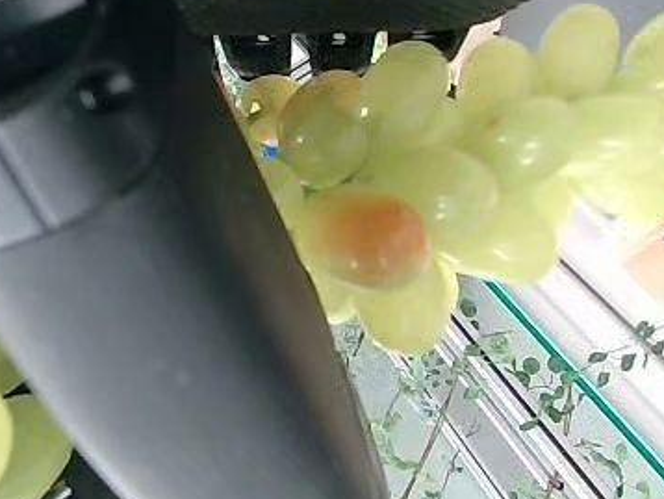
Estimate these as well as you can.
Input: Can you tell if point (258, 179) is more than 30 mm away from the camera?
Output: yes
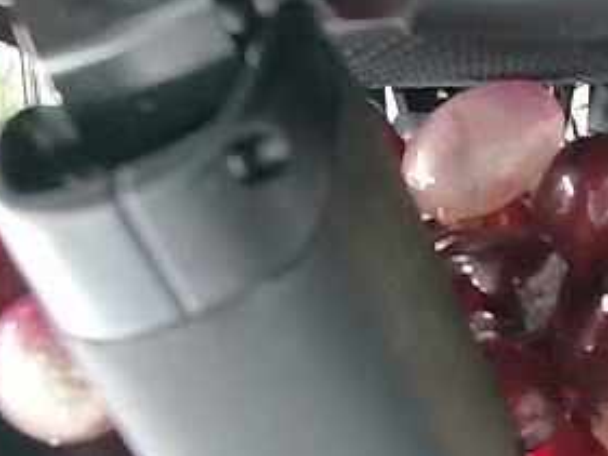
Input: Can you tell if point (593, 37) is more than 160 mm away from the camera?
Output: no
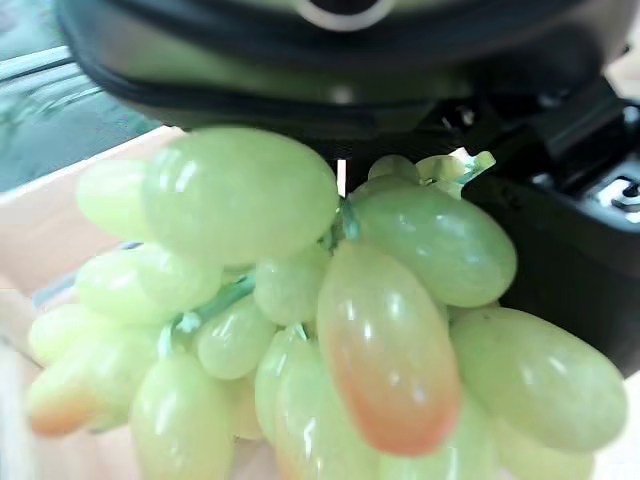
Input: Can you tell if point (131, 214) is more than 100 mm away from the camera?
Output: no
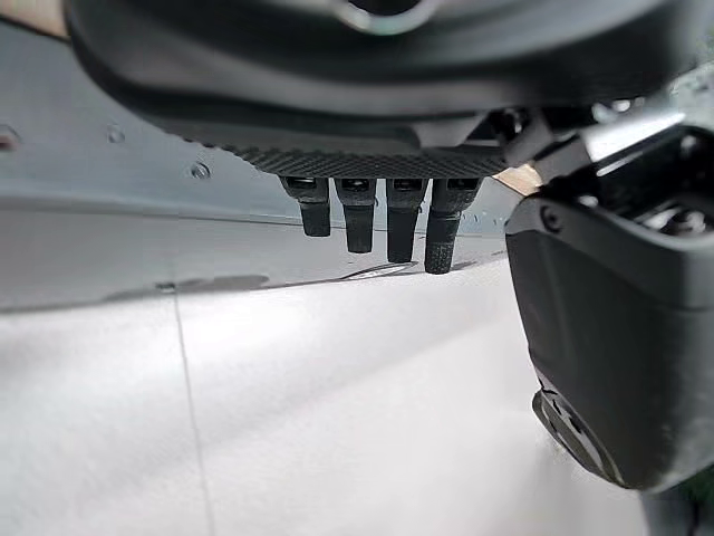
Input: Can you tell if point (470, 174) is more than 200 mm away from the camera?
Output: no
